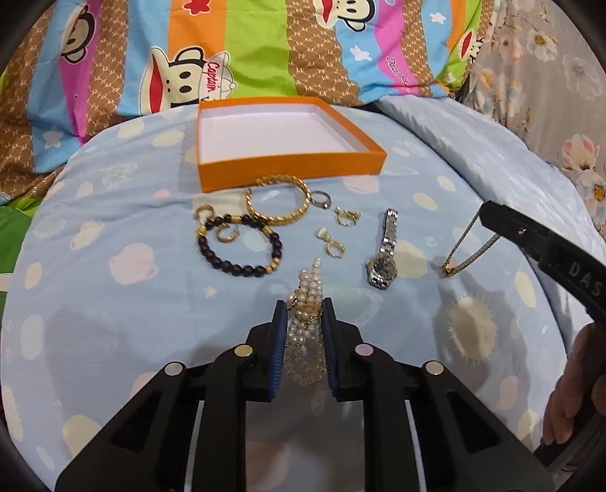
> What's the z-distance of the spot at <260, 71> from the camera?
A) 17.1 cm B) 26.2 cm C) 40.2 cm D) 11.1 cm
C
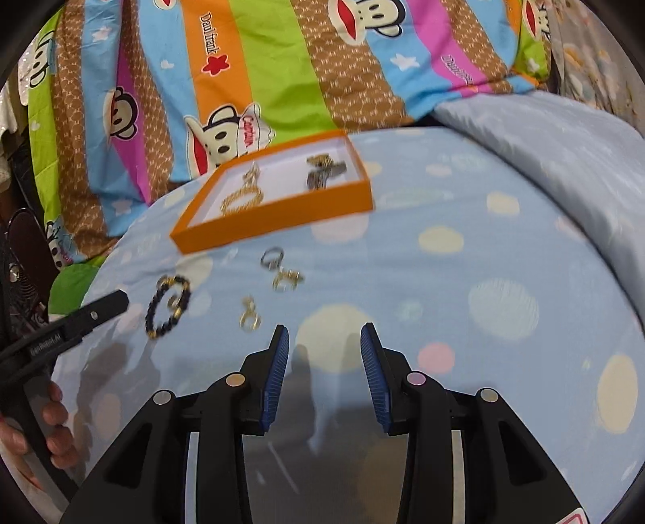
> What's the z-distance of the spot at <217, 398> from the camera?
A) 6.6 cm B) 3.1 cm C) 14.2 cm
A
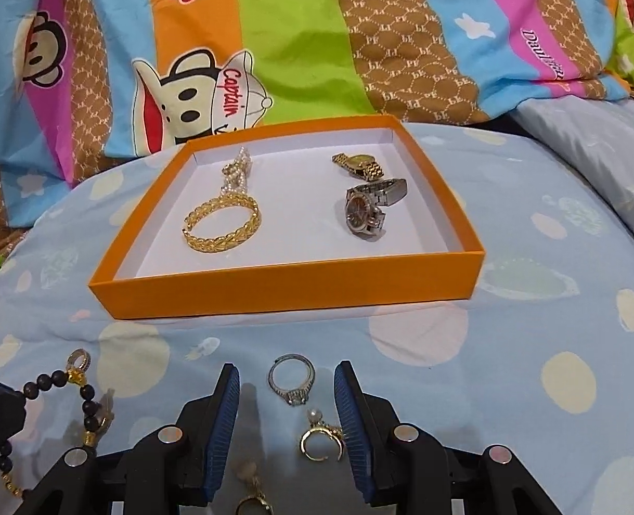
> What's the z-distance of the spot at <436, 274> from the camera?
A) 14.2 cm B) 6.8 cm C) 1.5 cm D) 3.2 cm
A
